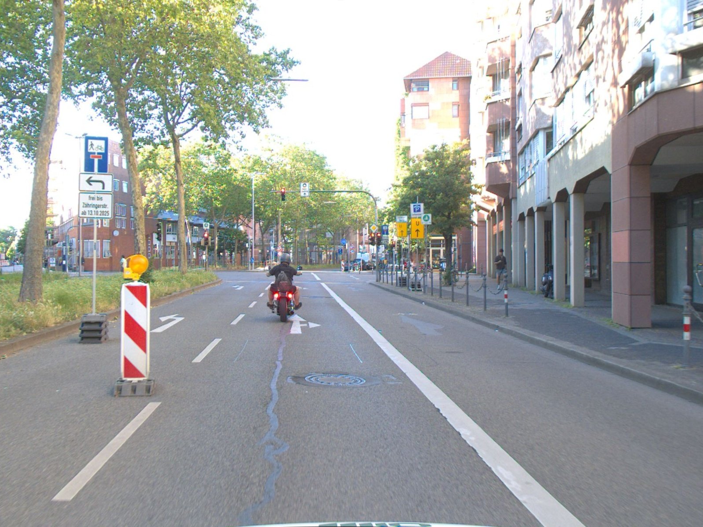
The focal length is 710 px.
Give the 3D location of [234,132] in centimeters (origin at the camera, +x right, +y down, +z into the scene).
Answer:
(-655, -699, 3955)

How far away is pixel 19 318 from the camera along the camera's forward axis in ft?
47.3

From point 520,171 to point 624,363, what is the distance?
2501cm

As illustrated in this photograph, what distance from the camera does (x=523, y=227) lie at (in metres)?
34.8

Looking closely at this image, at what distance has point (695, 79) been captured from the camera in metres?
11.7

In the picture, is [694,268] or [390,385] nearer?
[390,385]

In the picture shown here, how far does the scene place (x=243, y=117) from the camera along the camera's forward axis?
3886 centimetres

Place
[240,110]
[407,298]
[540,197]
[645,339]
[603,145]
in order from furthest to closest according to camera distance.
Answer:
[240,110] → [407,298] → [540,197] → [603,145] → [645,339]

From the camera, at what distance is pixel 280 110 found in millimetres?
40844

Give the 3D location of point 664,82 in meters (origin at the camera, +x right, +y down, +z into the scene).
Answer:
(5.33, -2.94, 12.18)

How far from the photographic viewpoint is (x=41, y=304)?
16386 millimetres

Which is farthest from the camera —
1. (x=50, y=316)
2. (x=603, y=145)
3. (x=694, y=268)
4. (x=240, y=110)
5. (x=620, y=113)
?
(x=240, y=110)

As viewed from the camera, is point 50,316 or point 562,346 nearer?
point 562,346

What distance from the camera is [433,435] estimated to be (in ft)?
21.1

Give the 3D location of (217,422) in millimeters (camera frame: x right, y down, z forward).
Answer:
(-1294, 1464, 6842)

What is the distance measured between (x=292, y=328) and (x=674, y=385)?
360 inches

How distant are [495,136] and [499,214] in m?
7.59

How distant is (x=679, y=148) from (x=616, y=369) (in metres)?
5.36

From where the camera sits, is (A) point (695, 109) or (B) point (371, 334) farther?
(B) point (371, 334)

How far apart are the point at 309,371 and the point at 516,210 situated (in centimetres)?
2718

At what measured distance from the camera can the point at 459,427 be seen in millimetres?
6728

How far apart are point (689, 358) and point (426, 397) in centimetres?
396

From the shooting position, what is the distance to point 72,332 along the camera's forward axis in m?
14.0
